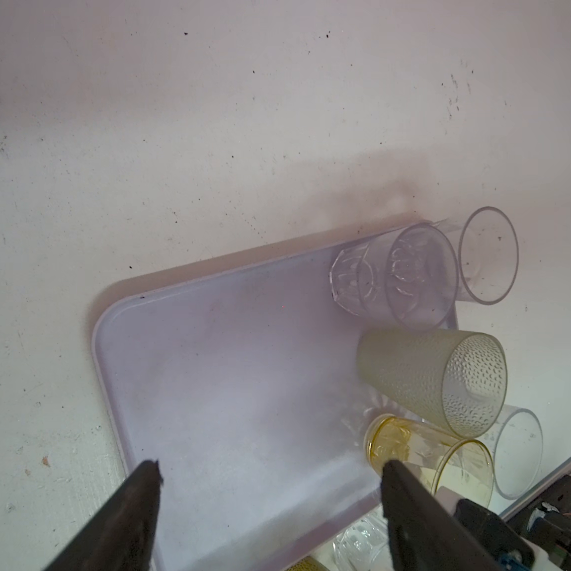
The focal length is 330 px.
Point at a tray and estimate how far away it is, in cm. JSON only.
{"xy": [239, 398], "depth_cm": 30.3}
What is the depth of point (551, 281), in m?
0.504
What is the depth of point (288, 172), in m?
0.320
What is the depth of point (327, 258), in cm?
33.7
